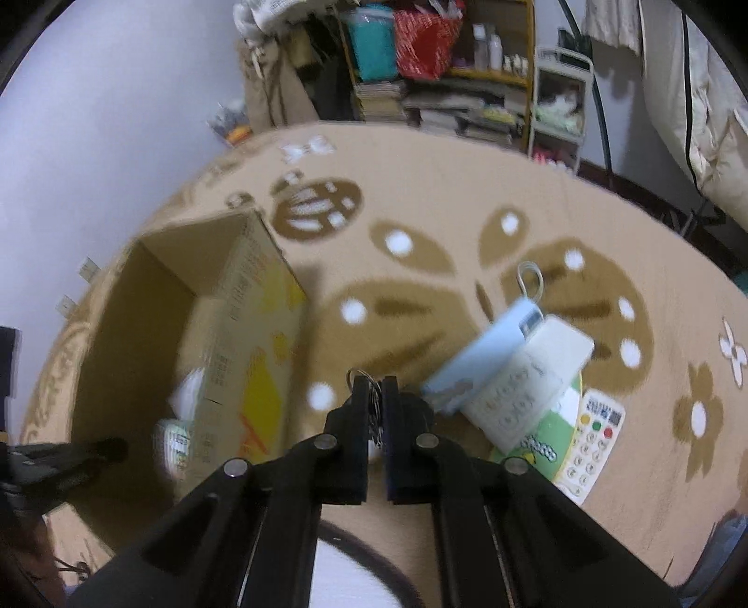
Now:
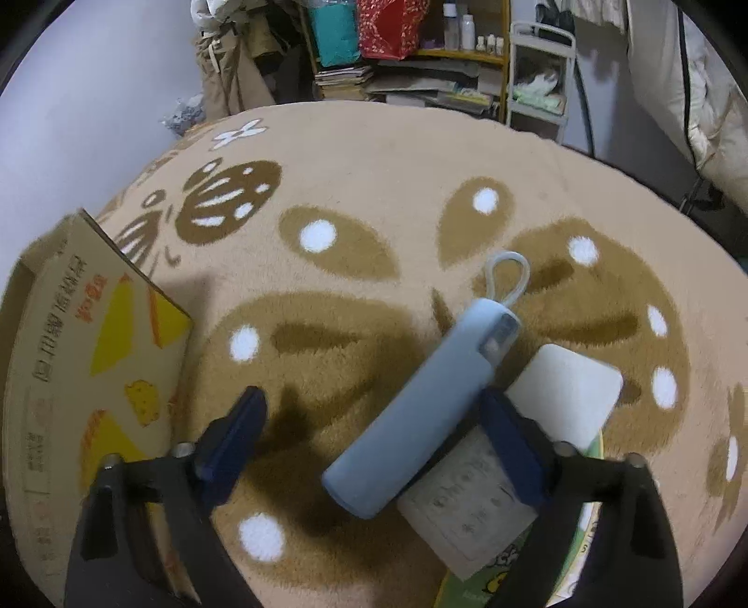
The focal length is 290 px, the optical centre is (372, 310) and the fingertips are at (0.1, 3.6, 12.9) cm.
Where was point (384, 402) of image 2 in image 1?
[453, 348]
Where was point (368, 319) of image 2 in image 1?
[436, 298]
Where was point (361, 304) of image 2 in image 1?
[431, 289]
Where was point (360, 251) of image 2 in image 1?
[428, 255]
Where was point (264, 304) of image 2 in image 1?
[365, 286]
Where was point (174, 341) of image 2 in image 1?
[296, 308]
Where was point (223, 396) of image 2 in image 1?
[337, 346]
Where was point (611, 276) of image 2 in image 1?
[592, 277]
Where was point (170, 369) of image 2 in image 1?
[293, 328]
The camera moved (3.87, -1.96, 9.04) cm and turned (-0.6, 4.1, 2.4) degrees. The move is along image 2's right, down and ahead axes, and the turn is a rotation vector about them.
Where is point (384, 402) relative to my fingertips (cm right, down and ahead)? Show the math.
Same point in image 1: (453, 348)
Lens distortion: small
Corrected for the turn = (453, 348) rotated by (0.6, -4.1, -2.4) degrees = (432, 341)
Parallax in y = 341 - 402 = -61 px
Pixels from centre = 341 - 310 = 31 px
Depth = (focal length · move down - pixels from centre · move ahead) / parallax = (290 · (-1.96) - 31 · 9.04) / (-61) = (-568.4 - 280.24) / (-61) = -848.64 / (-61) = 13.9 cm
Right of the camera ≈ 0.6 cm
Down from the camera ≈ 4.6 cm
From the fingertips = (right, down, depth) - fingertips = (0.6, 4.6, 13.9) - (0.1, 3.6, 12.9) = (0.5, 1.0, 1.0) cm
Would closing now pinch that exact spot? maybe
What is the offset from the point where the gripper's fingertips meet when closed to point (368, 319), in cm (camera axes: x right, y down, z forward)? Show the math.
Same point in image 1: (436, 298)
Lens distortion: small
Corrected for the turn = (436, 298) rotated by (0.6, -4.1, -2.4) degrees = (414, 293)
Parallax in x = 414 - 368 = 46 px
Pixels from centre = 414 - 372 = 42 px
Depth = (focal length · move right - pixels from centre · move ahead) / parallax = (290 · 3.87 - 42 · 9.04) / 46 = (1122.3 - 379.68) / 46 = 742.62 / 46 = 16.1 cm
Right of the camera = (x - centre x) · depth / focal length = (368 - 372) · 16.1 / 290 = -0.2 cm
Down from the camera = (y - centre y) · depth / focal length = (319 - 310) · 16.1 / 290 = 0.5 cm
From the fingertips = (right, down, depth) - fingertips = (-0.2, 0.5, 16.1) - (0.1, 3.6, 12.9) = (-0.3, -3.1, 3.2) cm
Would closing now pinch that exact spot? no
